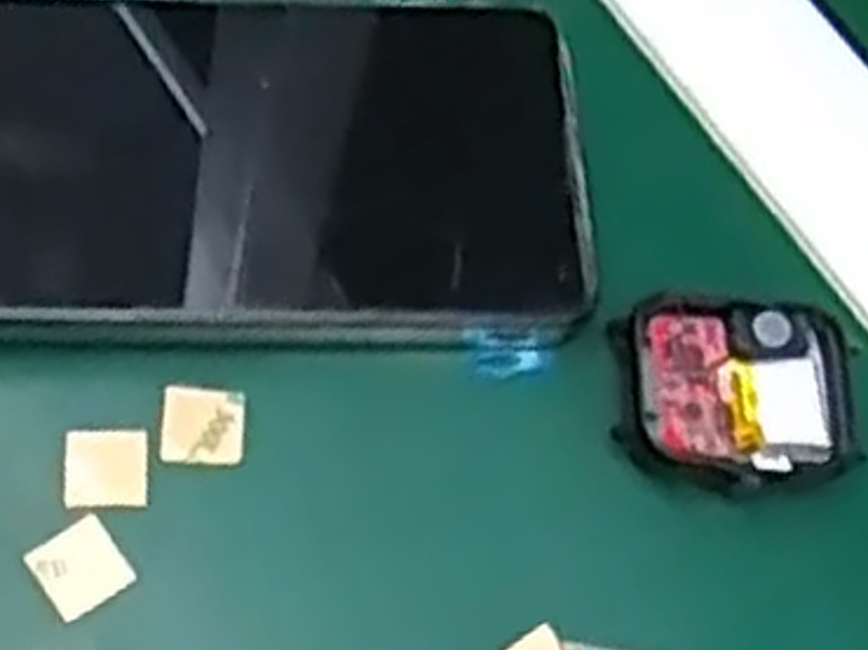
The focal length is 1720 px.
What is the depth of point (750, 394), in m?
0.330
